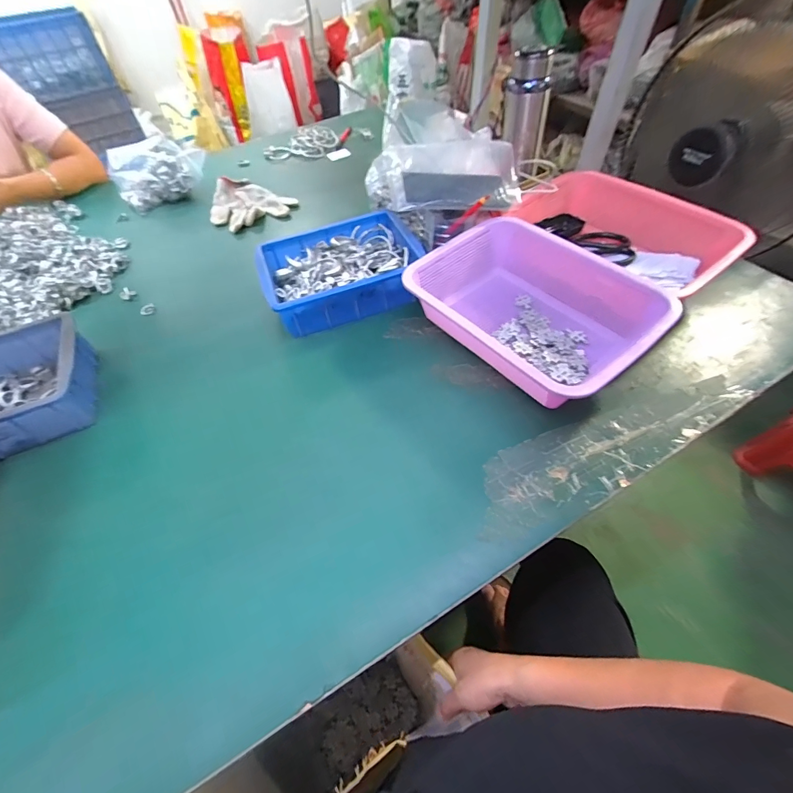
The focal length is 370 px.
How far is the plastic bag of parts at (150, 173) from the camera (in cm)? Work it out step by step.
Edge pixels: (114, 185), (205, 156)
Actual size ≈ 21.7 cm
Size in the image = √((205 - 114)² + (185 - 156)²) = 96 px
Depth = focal length × actual size / size in the image = 370 × 21.7 / 96 = 83.6 cm
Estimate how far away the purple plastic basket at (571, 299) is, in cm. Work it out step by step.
Edge pixels: (457, 236), (629, 367)
Actual size ≈ 30.1 cm
Size in the image = √((629 - 457)² + (367 - 236)²) = 216 px
Depth = focal length × actual size / size in the image = 370 × 30.1 / 216 = 51.6 cm
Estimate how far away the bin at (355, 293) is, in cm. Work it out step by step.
Edge pixels: (263, 295), (424, 250)
Actual size ≈ 27.5 cm
Size in the image = √((424 - 263)² + (295 - 250)²) = 167 px
Depth = focal length × actual size / size in the image = 370 × 27.5 / 167 = 60.9 cm
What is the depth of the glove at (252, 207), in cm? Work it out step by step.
Edge pixels: (217, 179), (296, 208)
Actual size ≈ 18.3 cm
Size in the image = √((296 - 217)² + (208 - 179)²) = 84 px
Depth = focal length × actual size / size in the image = 370 × 18.3 / 84 = 80.6 cm
